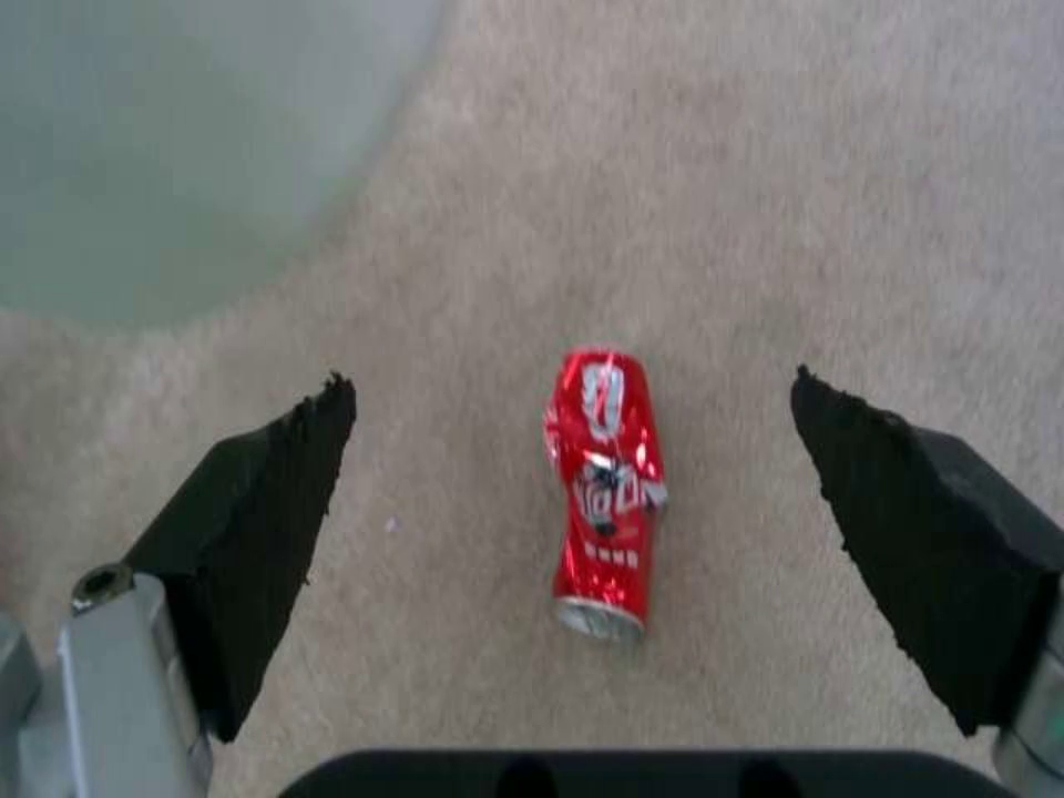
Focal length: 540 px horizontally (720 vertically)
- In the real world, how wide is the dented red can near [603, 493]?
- 0.061 m
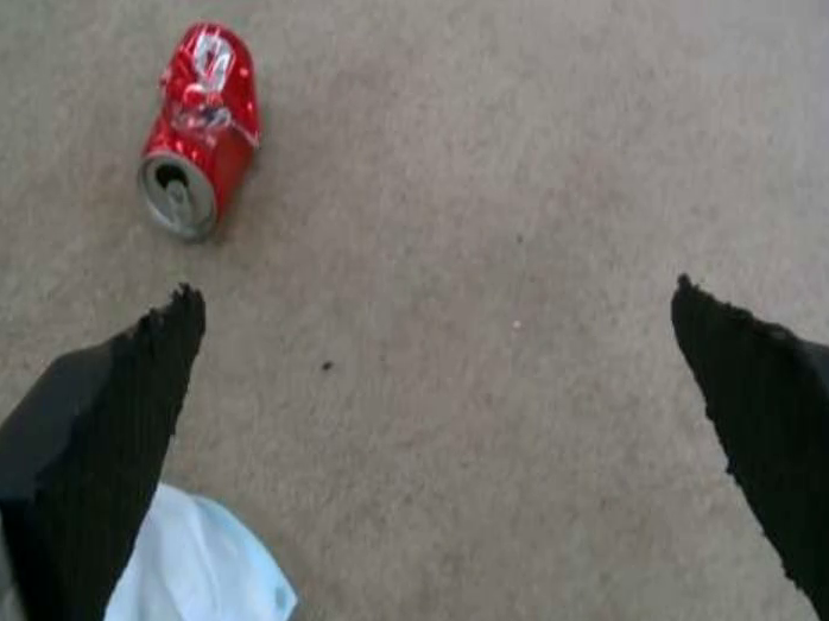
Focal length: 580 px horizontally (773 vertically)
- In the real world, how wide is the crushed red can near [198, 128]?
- 0.074 m
